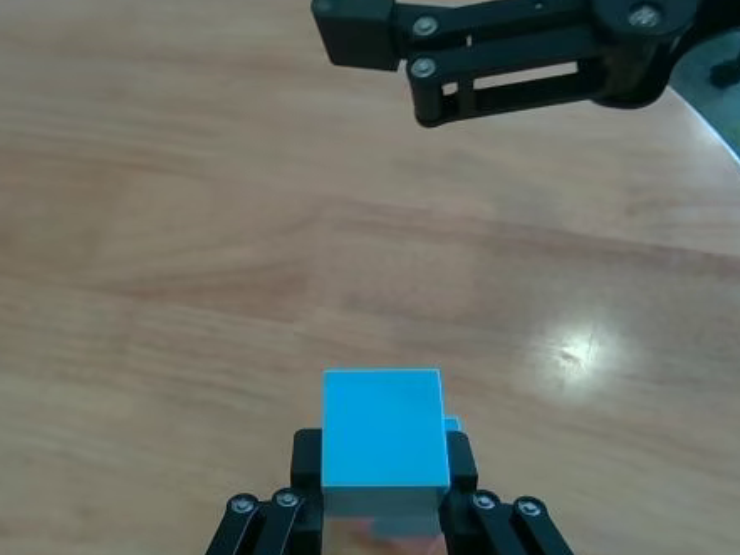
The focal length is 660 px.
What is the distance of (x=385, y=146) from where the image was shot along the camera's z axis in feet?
1.174

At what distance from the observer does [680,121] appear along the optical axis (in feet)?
1.234

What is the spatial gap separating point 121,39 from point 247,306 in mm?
211

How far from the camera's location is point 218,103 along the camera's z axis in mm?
371

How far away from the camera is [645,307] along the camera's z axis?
30.9 cm

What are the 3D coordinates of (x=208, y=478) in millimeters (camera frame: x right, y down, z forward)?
(-64, 80, 256)

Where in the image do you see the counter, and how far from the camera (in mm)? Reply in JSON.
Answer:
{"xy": [197, 247], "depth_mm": 317}

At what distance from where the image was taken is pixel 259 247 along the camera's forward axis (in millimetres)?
319

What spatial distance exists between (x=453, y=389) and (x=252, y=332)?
9.2 centimetres

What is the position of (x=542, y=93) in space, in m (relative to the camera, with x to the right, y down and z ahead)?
(0.037, -0.040, 0.144)

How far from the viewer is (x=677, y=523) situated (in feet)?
0.838

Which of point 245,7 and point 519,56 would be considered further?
point 245,7

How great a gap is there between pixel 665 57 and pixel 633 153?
237mm

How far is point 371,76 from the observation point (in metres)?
0.388

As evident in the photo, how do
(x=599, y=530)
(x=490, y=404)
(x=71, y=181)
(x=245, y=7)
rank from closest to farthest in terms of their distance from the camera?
(x=599, y=530)
(x=490, y=404)
(x=71, y=181)
(x=245, y=7)

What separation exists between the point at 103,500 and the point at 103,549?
0.018 m

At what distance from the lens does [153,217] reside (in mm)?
326

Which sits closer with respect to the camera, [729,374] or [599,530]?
[599,530]
